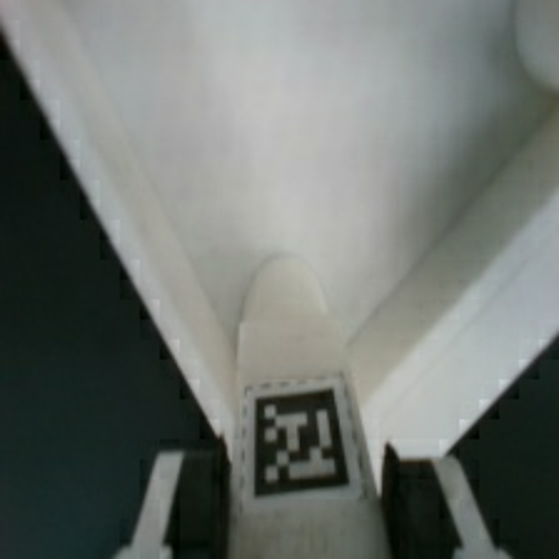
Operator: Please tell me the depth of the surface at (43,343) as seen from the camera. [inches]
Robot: ~6.0in
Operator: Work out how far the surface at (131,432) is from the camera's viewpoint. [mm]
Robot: ~161mm
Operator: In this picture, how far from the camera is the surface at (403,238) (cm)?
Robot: ~15.2cm
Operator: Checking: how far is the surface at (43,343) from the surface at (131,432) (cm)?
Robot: ~3.8cm
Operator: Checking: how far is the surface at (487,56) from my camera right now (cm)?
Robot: ~14.0cm
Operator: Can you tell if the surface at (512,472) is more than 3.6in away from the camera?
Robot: Yes
